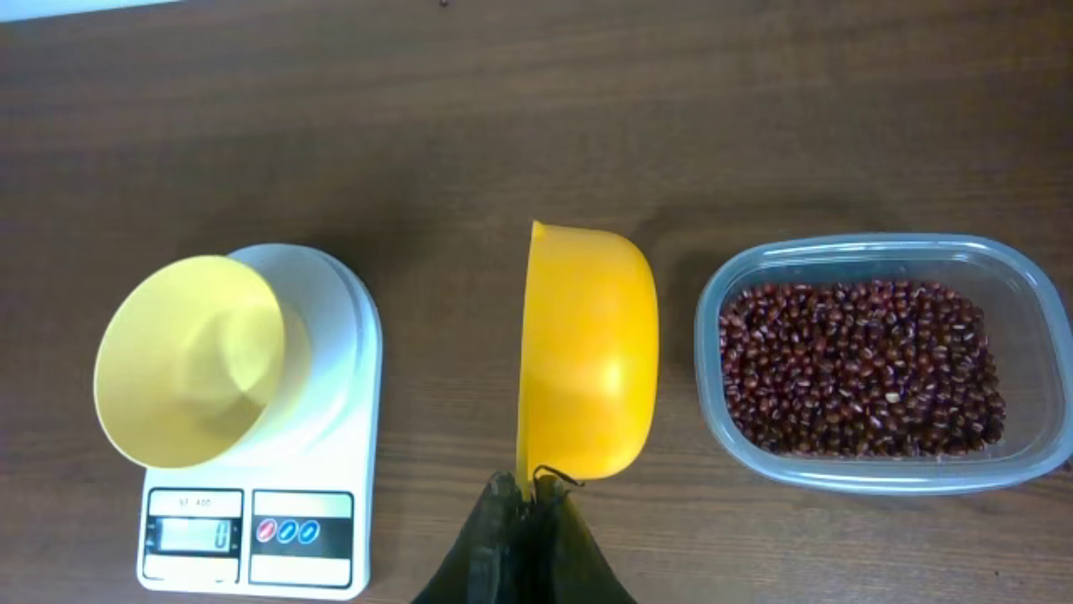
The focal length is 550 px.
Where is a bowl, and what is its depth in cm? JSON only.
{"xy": [969, 262], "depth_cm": 26.2}
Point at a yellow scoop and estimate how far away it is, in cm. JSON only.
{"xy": [590, 324], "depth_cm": 10.0}
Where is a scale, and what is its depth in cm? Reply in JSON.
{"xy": [255, 517], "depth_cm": 33.4}
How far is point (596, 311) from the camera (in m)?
0.10
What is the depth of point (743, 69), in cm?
39.0
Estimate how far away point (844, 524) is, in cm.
30.0
